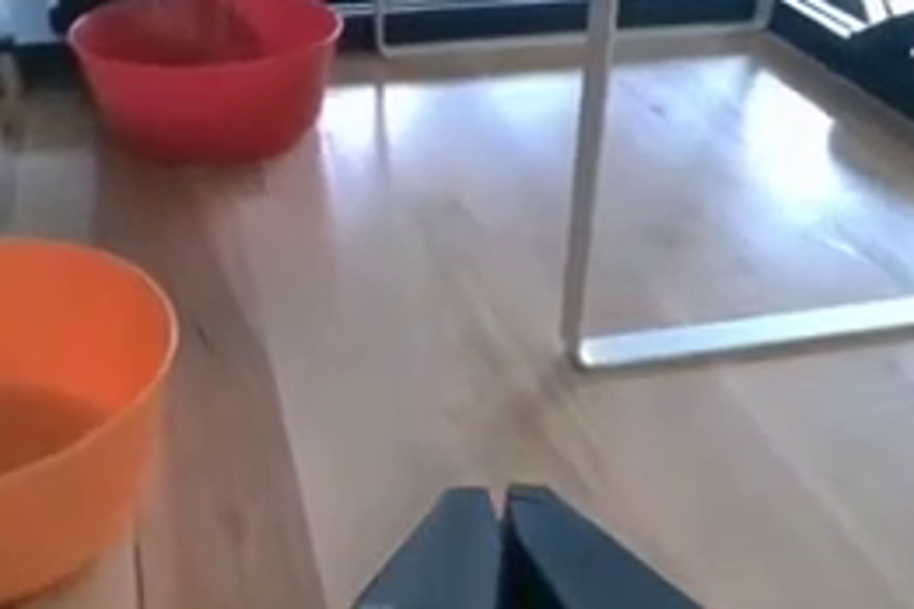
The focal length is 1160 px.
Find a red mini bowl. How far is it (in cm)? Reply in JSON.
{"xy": [257, 75], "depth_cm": 46.8}
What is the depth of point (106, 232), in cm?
44.4
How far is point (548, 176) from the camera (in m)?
0.487
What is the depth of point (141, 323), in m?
0.308
